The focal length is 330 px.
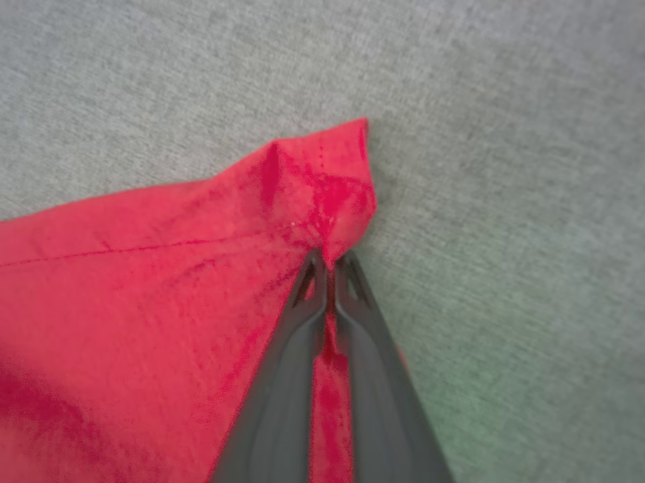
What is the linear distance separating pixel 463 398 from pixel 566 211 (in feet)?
0.188

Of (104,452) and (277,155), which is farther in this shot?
(104,452)

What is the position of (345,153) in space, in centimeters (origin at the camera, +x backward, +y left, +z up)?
(-8.3, -0.6, 2.2)

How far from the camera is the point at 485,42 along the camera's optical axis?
0.255 feet

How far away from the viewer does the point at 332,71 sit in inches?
3.26

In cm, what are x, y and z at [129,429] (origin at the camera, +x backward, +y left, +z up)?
(-10.8, 6.4, -6.3)

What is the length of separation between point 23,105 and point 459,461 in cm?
16.9

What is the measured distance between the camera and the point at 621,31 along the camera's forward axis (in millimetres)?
74

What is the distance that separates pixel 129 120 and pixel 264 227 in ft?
0.161

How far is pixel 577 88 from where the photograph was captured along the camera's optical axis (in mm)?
77

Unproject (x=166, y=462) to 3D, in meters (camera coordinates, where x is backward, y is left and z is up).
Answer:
(-0.108, 0.052, -0.074)

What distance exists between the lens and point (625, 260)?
8.1 cm

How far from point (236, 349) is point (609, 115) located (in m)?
0.117

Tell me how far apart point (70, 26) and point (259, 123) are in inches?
2.47

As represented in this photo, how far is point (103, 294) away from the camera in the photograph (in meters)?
0.101

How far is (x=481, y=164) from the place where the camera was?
0.082 m

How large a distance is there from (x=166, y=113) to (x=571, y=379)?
13.3cm

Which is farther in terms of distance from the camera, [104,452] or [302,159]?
[104,452]

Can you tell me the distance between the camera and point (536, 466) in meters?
0.093

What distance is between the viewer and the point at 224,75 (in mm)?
86
